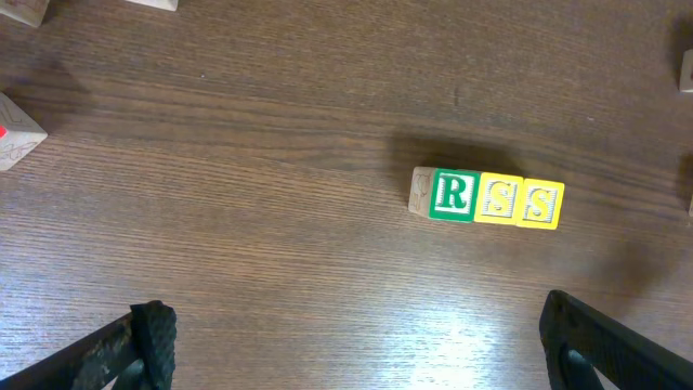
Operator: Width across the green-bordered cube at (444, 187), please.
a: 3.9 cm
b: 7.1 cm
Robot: a
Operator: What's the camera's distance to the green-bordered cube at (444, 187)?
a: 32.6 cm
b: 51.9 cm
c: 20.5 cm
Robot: c
